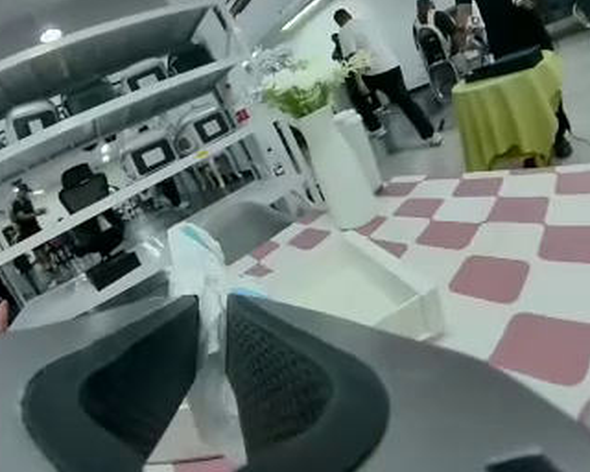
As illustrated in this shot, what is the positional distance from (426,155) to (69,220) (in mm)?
3093

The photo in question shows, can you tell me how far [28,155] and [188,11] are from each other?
1.296m

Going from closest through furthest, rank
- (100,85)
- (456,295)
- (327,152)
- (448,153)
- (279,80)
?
(456,295), (279,80), (327,152), (100,85), (448,153)

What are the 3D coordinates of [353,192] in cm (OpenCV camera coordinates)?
(11.1, -7.9, 54.1)

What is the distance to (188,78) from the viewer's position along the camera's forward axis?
125.6cm

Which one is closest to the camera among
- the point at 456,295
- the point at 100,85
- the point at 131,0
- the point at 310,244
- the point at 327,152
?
the point at 456,295

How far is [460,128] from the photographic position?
1482mm

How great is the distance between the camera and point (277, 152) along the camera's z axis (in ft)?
6.059

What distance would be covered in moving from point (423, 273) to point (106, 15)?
2.850 meters

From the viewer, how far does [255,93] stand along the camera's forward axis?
0.493m

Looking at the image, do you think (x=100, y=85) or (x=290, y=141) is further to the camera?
(x=290, y=141)

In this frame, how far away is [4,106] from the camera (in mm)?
947

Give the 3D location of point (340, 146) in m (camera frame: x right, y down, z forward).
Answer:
(0.088, -0.161, 0.510)

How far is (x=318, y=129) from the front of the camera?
0.494 meters

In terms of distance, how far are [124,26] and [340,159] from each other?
1.430 m

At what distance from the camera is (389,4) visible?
3522 millimetres

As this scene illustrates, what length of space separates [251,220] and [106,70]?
154.7 cm

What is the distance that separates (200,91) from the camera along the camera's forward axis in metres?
1.713

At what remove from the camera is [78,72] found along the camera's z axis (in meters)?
1.156

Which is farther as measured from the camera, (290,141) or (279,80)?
(290,141)

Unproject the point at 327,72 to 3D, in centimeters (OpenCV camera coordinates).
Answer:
(6.8, -26.9, 42.8)

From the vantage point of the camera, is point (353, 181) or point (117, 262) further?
point (117, 262)

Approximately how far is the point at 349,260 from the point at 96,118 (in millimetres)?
1318
